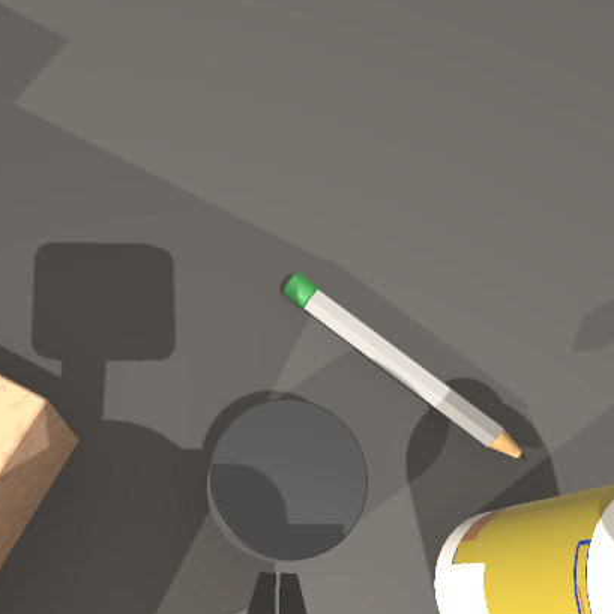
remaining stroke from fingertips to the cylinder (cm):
7
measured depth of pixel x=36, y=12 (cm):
31
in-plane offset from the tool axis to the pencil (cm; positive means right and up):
5, 4
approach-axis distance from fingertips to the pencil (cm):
11
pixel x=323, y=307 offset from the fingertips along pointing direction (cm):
11
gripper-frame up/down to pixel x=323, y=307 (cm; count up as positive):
6
